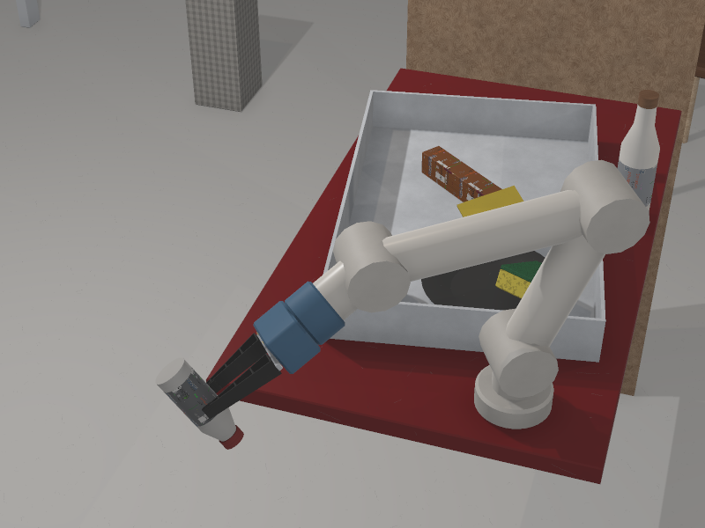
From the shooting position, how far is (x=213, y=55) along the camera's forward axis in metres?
3.749

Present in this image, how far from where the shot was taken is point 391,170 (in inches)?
82.04

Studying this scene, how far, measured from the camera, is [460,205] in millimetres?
1931

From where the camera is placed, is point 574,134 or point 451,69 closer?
point 574,134

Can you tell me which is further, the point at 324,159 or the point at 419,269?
the point at 324,159

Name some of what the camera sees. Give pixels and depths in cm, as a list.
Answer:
- bottle (196,399): 147.5 cm

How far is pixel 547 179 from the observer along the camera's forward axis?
6.758ft

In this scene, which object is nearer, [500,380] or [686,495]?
[500,380]

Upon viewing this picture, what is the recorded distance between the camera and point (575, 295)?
4.895 ft

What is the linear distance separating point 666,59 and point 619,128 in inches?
7.93

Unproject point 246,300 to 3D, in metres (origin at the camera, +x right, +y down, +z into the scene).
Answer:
(-0.272, 0.094, 3.084)

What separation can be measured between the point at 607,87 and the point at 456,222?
100.5 cm

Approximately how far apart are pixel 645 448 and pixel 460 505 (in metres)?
0.452

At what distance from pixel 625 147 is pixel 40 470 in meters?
1.472

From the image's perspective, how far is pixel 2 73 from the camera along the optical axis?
4.059m

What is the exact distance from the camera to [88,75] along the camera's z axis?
4.047 metres

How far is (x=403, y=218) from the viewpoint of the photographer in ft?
6.455

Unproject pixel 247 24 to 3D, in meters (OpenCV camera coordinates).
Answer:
(-0.328, -0.748, 3.748)
